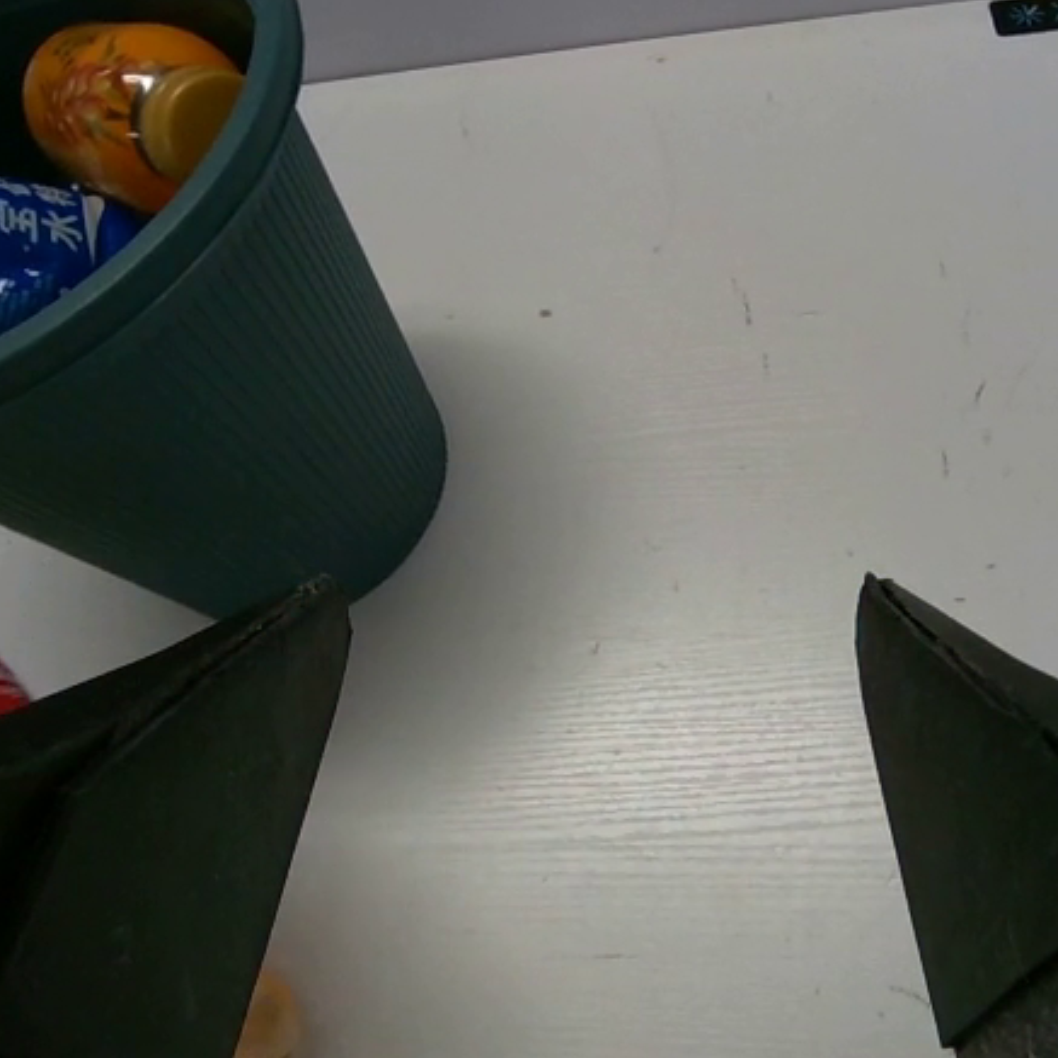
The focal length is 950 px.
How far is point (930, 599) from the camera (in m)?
0.421
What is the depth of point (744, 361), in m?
0.493
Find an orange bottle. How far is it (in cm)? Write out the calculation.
Location: (131, 100)
Opposite edges: (78, 177), (165, 26)
Apparent size = √((165 - 78)² + (177 - 26)²) = 174 px
Physical size ≈ 6.2 cm
Depth = focal length × physical size / apparent size = 950 × 6.2 / 174 = 33.9 cm
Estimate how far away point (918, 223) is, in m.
0.517
